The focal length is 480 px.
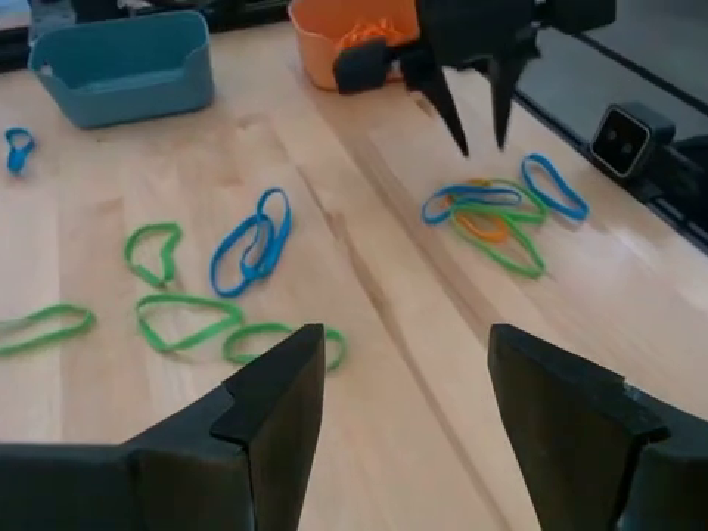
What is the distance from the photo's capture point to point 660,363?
270 mm

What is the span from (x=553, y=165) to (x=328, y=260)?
8.41 inches

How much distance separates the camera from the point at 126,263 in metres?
0.336

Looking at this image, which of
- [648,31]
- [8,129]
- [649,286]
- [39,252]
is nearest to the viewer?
[649,286]

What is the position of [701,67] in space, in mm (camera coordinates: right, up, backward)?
(1647, 940, -2206)

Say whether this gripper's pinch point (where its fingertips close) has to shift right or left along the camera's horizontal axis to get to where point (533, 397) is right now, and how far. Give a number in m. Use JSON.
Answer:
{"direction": "right", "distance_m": 0.019}

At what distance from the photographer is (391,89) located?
491 millimetres

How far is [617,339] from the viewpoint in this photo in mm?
282

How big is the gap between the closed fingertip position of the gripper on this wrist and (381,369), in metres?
0.171

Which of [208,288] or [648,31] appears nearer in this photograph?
[208,288]

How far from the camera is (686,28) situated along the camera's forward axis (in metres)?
2.496

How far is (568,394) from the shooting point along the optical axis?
7.3 centimetres

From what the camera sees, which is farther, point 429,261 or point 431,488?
point 429,261

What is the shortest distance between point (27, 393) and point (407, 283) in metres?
0.233

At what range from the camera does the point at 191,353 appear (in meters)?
0.287

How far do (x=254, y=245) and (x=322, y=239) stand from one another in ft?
0.159

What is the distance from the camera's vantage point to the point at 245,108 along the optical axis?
0.473 m

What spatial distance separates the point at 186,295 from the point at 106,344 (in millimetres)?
54

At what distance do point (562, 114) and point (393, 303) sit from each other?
11.18 inches

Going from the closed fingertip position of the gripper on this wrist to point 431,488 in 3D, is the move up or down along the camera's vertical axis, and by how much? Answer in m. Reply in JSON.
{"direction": "down", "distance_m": 0.089}

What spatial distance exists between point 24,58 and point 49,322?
15.72 inches

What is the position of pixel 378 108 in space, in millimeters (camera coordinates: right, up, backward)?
(24, 153, -467)

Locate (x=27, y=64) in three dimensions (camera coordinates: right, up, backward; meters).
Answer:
(-0.365, 0.225, -0.542)

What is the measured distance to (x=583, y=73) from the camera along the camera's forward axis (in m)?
2.192

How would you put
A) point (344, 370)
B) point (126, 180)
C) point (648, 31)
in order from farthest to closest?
point (648, 31), point (126, 180), point (344, 370)

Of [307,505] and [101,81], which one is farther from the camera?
[101,81]

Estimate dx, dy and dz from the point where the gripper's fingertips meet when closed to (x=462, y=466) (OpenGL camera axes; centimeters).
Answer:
(4.1, -8.1, -12.7)
